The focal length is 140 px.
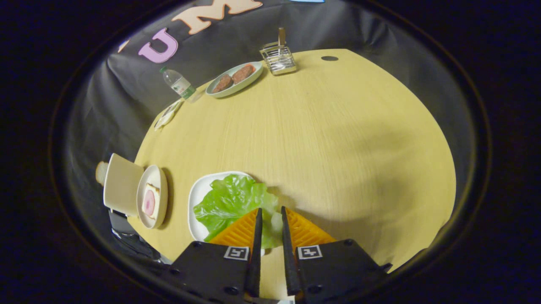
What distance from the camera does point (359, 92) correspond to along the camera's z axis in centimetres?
23.6

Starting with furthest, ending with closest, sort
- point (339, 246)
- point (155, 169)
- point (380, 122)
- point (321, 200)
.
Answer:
1. point (155, 169)
2. point (380, 122)
3. point (321, 200)
4. point (339, 246)

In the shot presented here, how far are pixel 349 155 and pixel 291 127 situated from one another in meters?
0.114

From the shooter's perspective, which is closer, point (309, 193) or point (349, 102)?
point (309, 193)

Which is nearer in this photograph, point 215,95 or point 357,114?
point 357,114

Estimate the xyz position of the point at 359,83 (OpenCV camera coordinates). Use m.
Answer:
(0.214, -0.214, 0.250)

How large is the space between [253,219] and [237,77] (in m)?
0.477

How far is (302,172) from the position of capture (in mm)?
194

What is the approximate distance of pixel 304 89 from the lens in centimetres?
28.5

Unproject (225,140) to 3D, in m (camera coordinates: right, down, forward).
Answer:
(-0.101, -0.042, 0.276)

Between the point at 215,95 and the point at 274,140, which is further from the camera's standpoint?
the point at 215,95

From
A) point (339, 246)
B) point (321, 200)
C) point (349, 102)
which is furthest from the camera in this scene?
point (349, 102)

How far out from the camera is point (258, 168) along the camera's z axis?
219 mm

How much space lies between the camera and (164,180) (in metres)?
0.258

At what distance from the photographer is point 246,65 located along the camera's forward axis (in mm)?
419

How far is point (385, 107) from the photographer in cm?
19.9

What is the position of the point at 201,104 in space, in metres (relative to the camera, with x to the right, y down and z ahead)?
(-0.264, -0.222, 0.421)

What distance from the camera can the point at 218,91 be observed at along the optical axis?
382 mm

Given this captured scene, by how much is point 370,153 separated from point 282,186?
0.146 meters

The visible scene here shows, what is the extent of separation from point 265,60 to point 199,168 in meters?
0.384

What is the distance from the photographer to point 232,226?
0.337 feet

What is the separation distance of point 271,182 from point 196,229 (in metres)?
0.172

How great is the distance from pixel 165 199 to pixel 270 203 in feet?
0.889
